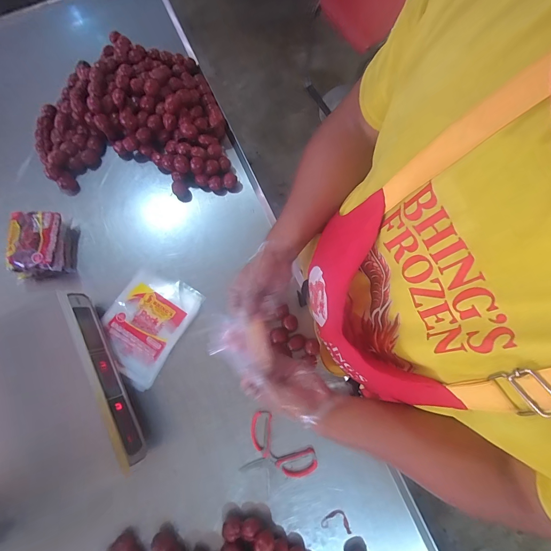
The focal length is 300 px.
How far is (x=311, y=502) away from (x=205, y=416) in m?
0.258

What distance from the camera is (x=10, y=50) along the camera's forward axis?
97.7 cm

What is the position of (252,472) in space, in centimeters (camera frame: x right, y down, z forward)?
(-4.4, 38.0, 57.9)

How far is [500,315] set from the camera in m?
0.209

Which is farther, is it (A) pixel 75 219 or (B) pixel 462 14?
(A) pixel 75 219

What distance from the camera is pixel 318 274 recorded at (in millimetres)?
425

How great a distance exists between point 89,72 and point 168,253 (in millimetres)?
469

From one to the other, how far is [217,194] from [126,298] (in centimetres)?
31.3

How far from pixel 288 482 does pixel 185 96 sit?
2.855 ft

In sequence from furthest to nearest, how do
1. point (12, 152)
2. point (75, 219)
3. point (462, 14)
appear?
point (12, 152)
point (75, 219)
point (462, 14)

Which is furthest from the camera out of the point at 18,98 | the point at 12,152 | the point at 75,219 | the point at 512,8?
the point at 12,152

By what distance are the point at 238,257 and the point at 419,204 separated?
0.493m

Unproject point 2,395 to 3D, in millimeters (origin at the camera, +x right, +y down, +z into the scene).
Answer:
(-517, 227, 570)

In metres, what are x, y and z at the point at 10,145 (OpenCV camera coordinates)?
(-1.149, -0.563, 1.303)

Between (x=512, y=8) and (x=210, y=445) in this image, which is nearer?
(x=512, y=8)

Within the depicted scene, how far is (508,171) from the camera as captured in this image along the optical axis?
188 millimetres

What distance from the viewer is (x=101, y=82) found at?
0.706 meters

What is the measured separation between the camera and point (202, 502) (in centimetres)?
56.8

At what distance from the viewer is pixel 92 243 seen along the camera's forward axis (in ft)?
2.262

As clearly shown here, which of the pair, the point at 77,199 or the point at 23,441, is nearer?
the point at 23,441

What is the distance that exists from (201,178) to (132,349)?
41.0 centimetres

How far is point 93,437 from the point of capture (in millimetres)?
617

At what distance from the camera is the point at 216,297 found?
0.661m
